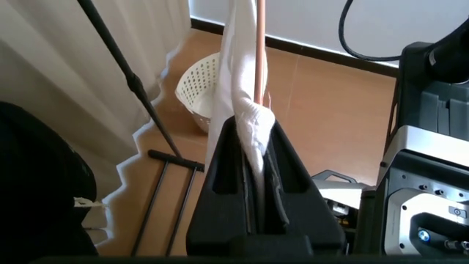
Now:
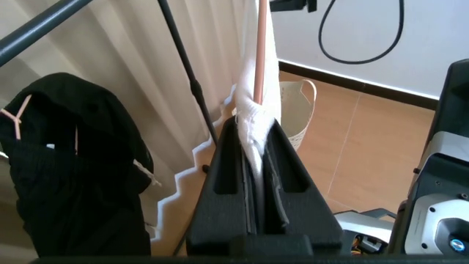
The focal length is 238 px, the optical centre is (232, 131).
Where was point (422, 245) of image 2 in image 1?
[400, 245]
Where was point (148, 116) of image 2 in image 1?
[72, 114]
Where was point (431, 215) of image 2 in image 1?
[404, 213]
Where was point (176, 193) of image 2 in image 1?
[122, 185]
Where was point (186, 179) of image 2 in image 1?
[130, 167]
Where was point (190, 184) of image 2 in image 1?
[136, 171]
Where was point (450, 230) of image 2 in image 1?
[418, 224]
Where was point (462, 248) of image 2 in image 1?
[427, 238]
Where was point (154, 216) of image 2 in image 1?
[102, 216]
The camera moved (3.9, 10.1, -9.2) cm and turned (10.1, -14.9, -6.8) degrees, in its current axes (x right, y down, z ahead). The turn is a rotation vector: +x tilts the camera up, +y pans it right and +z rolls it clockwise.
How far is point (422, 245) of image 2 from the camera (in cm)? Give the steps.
Match in image 1: (400, 245)
Lens distortion: small
Without the rotation = (400, 245) rotated by (-10.1, 14.9, 6.8) degrees = (528, 381)
Shift in y = 381 − 245 = 136 px
Pixels from centre = 381 − 131 = 250 px
Depth = (focal length × move down − pixels from centre × move ahead) ÷ shift = (238 × 10.1 − 250 × (-9.2)) ÷ 136 = (2403.8 − (-2300)) ÷ 136 = 4703.8 ÷ 136 = 34.6 cm
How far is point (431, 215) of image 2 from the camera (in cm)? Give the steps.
Match in image 1: (404, 213)
Lens distortion: small
Without the rotation = (404, 213) rotated by (-10.1, 14.9, 6.8) degrees = (533, 331)
Shift in y = 331 − 215 = 116 px
Pixels from centre = 331 − 131 = 200 px
Depth = (focal length × move down − pixels from centre × move ahead) ÷ shift = (238 × 10.1 − 200 × (-9.2)) ÷ 116 = (2403.8 − (-1840)) ÷ 116 = 4243.8 ÷ 116 = 36.6 cm
